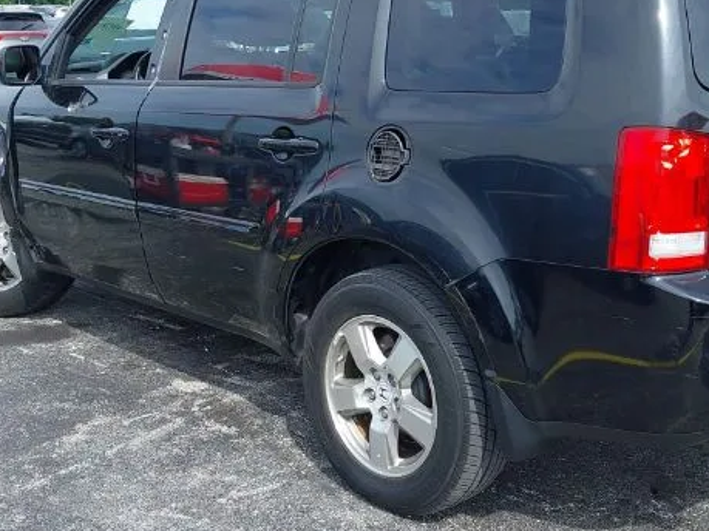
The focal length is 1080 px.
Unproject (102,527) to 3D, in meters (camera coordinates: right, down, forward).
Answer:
(-0.78, 0.82, 3.44)

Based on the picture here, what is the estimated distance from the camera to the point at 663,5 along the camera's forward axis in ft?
8.88

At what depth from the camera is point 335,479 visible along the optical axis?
3748 millimetres

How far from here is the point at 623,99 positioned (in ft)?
8.88

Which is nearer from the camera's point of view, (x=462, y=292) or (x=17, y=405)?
(x=462, y=292)

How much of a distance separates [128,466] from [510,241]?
5.66ft

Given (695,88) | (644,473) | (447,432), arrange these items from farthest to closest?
1. (644,473)
2. (447,432)
3. (695,88)

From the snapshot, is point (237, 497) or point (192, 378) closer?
point (237, 497)

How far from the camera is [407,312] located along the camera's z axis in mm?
3193

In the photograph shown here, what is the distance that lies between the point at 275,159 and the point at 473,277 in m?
0.94

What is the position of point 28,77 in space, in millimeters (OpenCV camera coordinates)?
(-1500, -866, 5011)

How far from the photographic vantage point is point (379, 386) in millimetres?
3432

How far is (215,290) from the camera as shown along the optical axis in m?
4.05

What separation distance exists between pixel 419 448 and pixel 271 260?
2.66 ft

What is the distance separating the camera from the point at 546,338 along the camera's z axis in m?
2.90

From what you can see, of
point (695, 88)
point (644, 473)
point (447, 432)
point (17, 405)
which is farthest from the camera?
point (17, 405)

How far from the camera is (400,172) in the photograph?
10.5 feet

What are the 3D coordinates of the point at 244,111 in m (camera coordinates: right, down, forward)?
(-0.38, -0.53, 3.73)

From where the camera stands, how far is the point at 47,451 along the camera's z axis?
4011 millimetres

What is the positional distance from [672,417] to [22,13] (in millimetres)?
18108

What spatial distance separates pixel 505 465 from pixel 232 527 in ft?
2.90

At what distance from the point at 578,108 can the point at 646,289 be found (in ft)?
1.64

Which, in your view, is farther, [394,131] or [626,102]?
[394,131]
